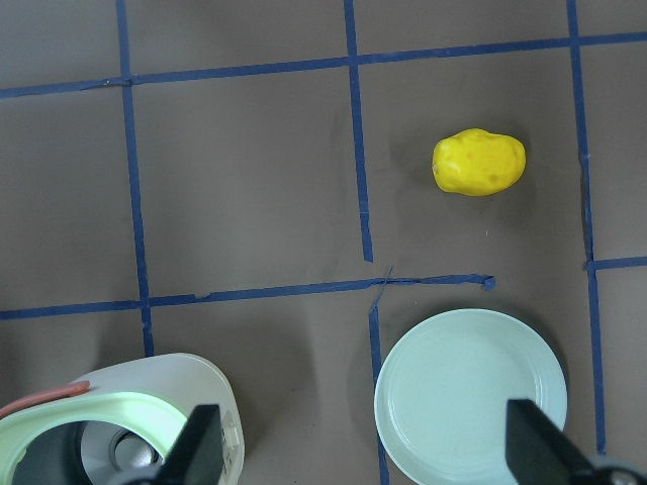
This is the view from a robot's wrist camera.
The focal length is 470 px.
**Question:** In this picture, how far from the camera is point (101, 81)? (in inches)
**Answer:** 19.6 in

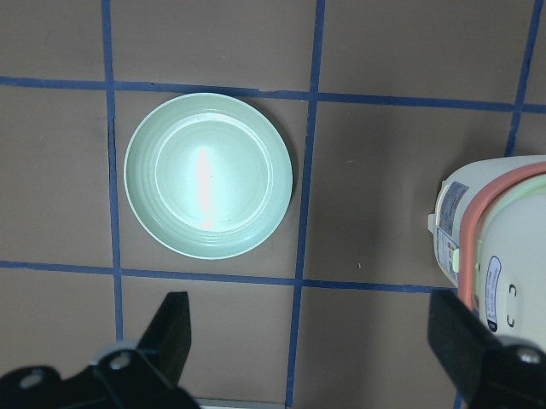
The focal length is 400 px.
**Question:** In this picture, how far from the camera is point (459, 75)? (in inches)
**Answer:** 18.3 in

